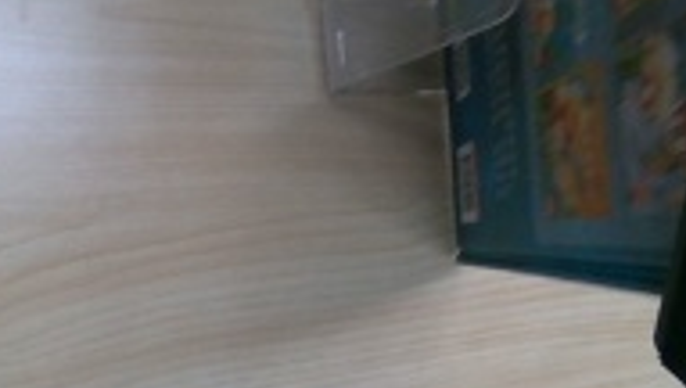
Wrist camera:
Input: Along the camera's depth axis, how much farther is the surface at (511,282) than the surface at (174,98)?
Output: about 7.8 cm
Input: Checking: how far is the surface at (447,134) from my camera right now?
Output: about 40.6 cm
Input: Guess how far the surface at (299,52) is from the lens.
Output: about 37.2 cm
Input: what depth is the surface at (34,224) at
Output: about 30.9 cm
Input: What distance is the surface at (396,285) from the camera at?
Output: about 38.8 cm
Input: How far is the surface at (116,253) from where the picture was taken?
Output: about 32.4 cm
